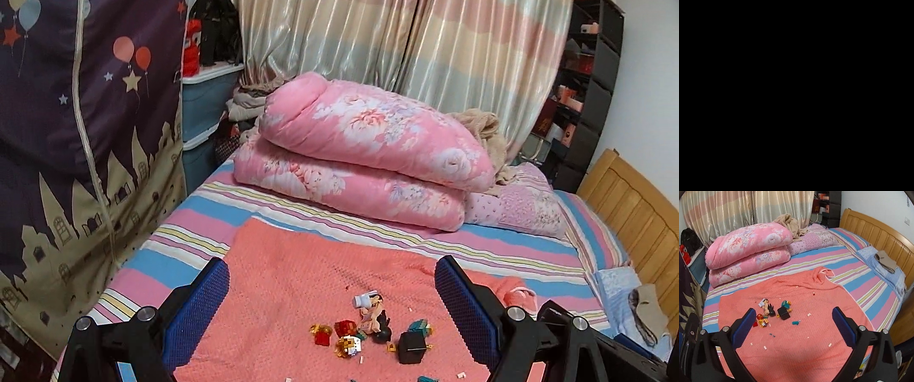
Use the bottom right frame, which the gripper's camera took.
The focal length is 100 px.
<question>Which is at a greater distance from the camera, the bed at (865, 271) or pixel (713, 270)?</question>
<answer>bed at (865, 271)</answer>
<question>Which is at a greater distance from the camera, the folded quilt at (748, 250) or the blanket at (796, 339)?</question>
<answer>folded quilt</answer>
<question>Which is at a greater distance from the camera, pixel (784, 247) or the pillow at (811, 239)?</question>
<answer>pillow at (811, 239)</answer>
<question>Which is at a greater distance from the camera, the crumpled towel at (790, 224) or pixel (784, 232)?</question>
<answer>crumpled towel at (790, 224)</answer>
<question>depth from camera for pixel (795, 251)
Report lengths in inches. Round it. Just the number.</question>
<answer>31</answer>
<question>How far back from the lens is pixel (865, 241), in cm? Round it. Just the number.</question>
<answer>95</answer>
